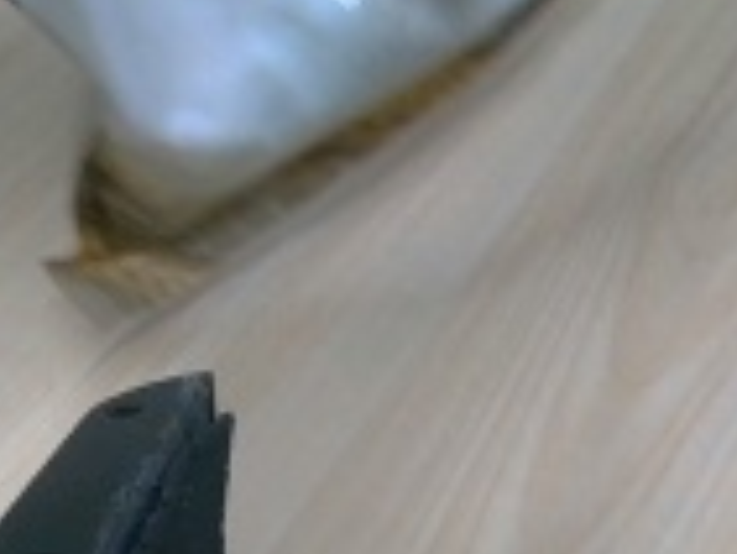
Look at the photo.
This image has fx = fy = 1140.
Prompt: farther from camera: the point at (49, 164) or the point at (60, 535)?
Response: point at (49, 164)

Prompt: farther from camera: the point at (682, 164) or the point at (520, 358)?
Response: point at (682, 164)

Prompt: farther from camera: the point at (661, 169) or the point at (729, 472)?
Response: point at (661, 169)

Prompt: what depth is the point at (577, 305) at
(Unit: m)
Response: 0.217

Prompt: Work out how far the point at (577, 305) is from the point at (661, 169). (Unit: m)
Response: 0.044

